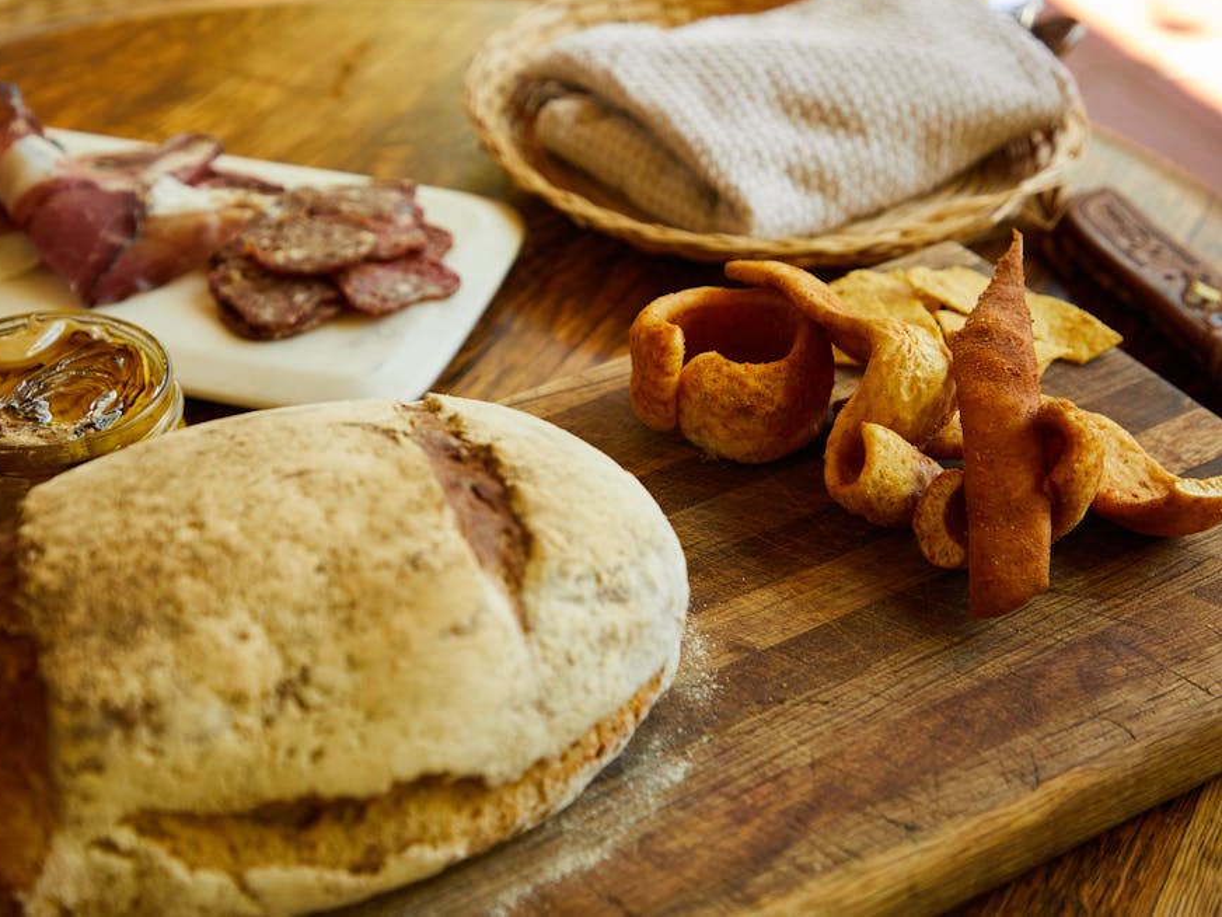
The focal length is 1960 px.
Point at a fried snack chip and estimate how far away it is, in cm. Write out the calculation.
Pixel: (1002, 445)
Endpoints: (1008, 610), (1016, 232)
Size in pixels = sqrt((1016 - 1008)**2 + (610 - 232)**2) = 378 px
True size ~ 11.7 cm
Depth = focal length * true size / size in pixels = 1960 * 11.7 / 378 = 60.7 cm
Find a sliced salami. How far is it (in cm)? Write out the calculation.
Pixel: (269, 297)
Endpoints: (208, 285), (341, 311)
Size in pixels = sqrt((341 - 208)**2 + (311 - 285)**2) = 136 px
True size ~ 5.1 cm
Depth = focal length * true size / size in pixels = 1960 * 5.1 / 136 = 73.5 cm
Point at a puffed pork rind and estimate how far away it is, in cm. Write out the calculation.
Pixel: (877, 398)
Endpoints: (799, 269), (911, 519)
Size in pixels = sqrt((911 - 799)**2 + (519 - 269)**2) = 274 px
True size ~ 8.9 cm
Depth = focal length * true size / size in pixels = 1960 * 8.9 / 274 = 63.7 cm
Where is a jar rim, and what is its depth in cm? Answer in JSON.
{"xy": [72, 447], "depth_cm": 59.8}
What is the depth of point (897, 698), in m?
0.583
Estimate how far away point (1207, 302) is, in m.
0.752
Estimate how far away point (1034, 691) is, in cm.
58.7
